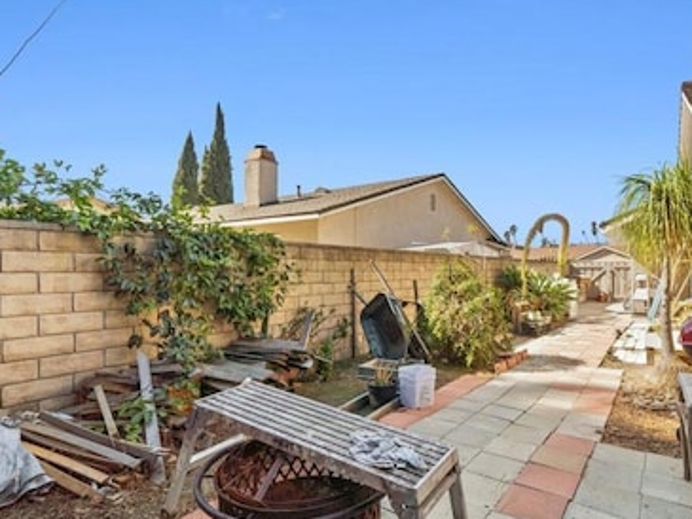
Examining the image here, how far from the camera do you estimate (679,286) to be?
434 centimetres

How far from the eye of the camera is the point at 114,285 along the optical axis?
4.17m

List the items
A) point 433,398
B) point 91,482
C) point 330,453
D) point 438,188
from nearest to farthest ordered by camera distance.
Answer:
point 330,453
point 91,482
point 433,398
point 438,188

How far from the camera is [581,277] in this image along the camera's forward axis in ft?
54.6

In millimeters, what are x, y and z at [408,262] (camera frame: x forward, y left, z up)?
(7920, -1290, -62)

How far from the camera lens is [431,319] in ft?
20.1

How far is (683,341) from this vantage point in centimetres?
299

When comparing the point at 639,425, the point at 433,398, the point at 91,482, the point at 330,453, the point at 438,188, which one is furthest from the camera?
the point at 438,188

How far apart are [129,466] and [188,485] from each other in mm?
444

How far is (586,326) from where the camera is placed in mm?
9196

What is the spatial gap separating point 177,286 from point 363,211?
348 inches

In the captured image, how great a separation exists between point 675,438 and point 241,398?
3588mm

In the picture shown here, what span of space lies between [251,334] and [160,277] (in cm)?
132

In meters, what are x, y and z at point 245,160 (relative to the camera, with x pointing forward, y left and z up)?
(15.77, 3.39, 3.56)

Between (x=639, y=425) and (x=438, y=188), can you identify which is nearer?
(x=639, y=425)

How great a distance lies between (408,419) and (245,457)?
228 centimetres

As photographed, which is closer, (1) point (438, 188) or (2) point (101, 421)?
(2) point (101, 421)

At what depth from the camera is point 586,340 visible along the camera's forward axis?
7.49 m

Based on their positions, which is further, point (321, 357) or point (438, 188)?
point (438, 188)

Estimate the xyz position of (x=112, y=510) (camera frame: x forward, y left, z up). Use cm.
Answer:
(271, 136, -152)

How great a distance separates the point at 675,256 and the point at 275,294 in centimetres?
486

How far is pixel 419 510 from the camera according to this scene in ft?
4.45

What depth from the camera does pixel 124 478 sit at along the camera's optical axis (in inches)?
118
